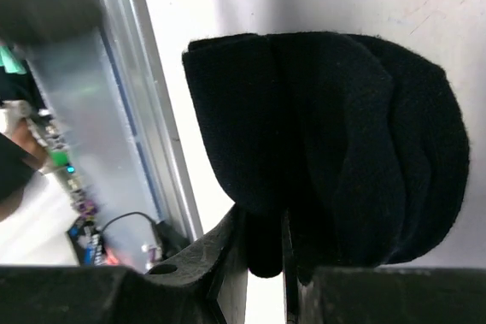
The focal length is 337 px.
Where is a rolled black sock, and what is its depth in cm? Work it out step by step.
Location: (340, 148)
Edges: (213, 170), (461, 116)
Apparent size = √((461 - 213)² + (170 - 116)²) = 254 px
Actual size ≈ 8.3 cm
Distance from the camera = focal length · actual size / apparent size = 337 · 8.3 / 254 = 11.0 cm
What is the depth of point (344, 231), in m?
0.103
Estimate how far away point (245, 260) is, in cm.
11.6
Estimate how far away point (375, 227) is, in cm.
9.7
